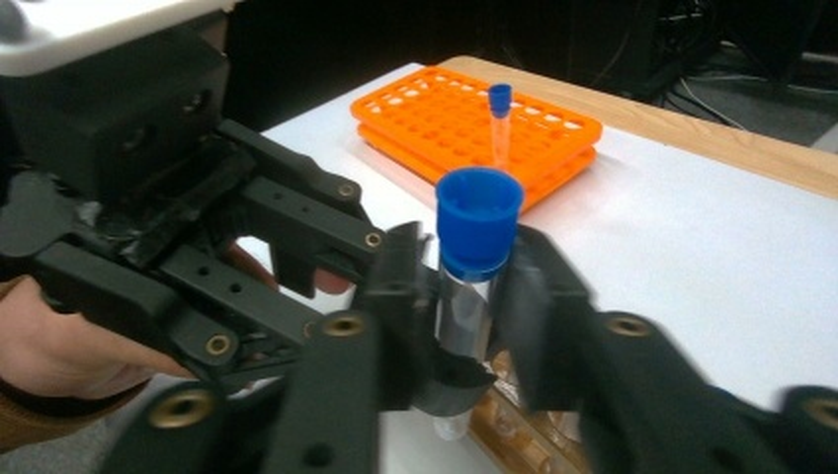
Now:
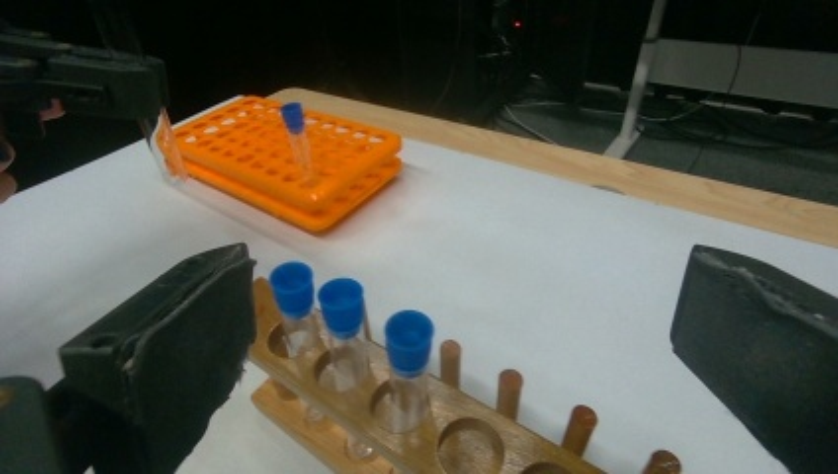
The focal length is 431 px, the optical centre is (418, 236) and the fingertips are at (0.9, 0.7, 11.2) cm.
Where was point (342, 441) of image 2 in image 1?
[536, 466]
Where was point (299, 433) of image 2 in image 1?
[490, 446]
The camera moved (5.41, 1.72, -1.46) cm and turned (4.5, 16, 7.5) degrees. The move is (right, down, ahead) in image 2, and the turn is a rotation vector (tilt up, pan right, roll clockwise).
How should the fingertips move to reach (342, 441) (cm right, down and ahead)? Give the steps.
Match in image 1: (536, 466)
Lens distortion: small
Corrected for the turn = (536, 466) rotated by (-4.5, -16, -7.5) degrees = (446, 490)
Disparity in x = 446 - 342 = 104 px
Pixels from centre = 446 - 418 = 28 px
Depth = (focal length · move right - pixels from centre · move ahead) / disparity = (431 · 5.41 - 28 · (-1.46)) / 104 = (2331.71 - (-40.88)) / 104 = 2372.59 / 104 = 22.8 cm
Right of the camera = (x - centre x) · depth / focal length = (342 - 418) · 22.8 / 431 = -4.0 cm
Down from the camera = (y - centre y) · depth / focal length = (441 - 236) · 22.8 / 431 = 10.8 cm
From the fingertips = (right, down, depth) - fingertips = (-4.0, 10.8, 22.8) - (0.9, 0.7, 11.2) = (-4.9, 10.1, 11.6) cm
Would the fingertips close on that exact spot? no
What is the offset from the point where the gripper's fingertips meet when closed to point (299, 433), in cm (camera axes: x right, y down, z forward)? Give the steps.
Match in image 1: (490, 446)
Lens distortion: small
Corrected for the turn = (490, 446) rotated by (-4.5, -16, -7.5) degrees = (399, 482)
Disparity in x = 399 - 299 = 100 px
Pixels from centre = 399 - 418 = -19 px
Depth = (focal length · move right - pixels from centre · move ahead) / disparity = (431 · 5.41 - (-19) · (-1.46)) / 100 = (2331.71 - 27.74) / 100 = 2303.97 / 100 = 23.0 cm
Right of the camera = (x - centre x) · depth / focal length = (299 - 418) · 23.0 / 431 = -6.4 cm
Down from the camera = (y - centre y) · depth / focal length = (433 - 236) · 23.0 / 431 = 10.5 cm
From the fingertips = (right, down, depth) - fingertips = (-6.4, 10.5, 23.0) - (0.9, 0.7, 11.2) = (-7.3, 9.8, 11.8) cm
Would the fingertips close on that exact spot? no
